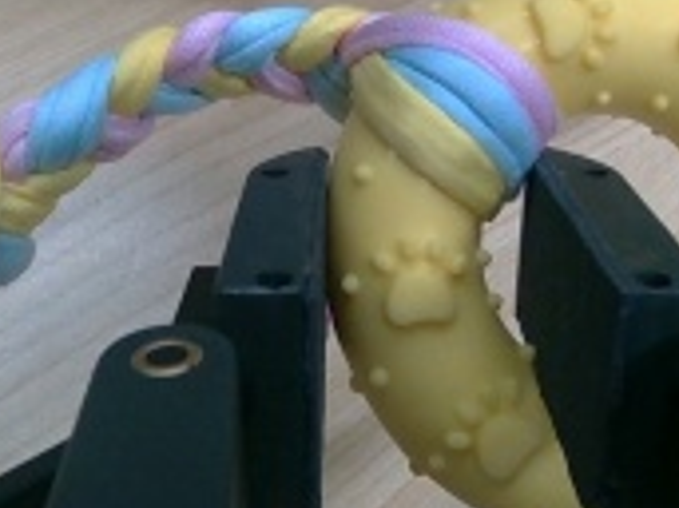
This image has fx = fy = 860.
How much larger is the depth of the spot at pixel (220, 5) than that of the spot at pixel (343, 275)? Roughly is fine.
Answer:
5 inches
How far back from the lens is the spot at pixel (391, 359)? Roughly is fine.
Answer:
3 inches
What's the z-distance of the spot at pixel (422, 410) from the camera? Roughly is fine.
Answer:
3 inches
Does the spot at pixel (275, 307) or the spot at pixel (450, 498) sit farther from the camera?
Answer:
the spot at pixel (450, 498)
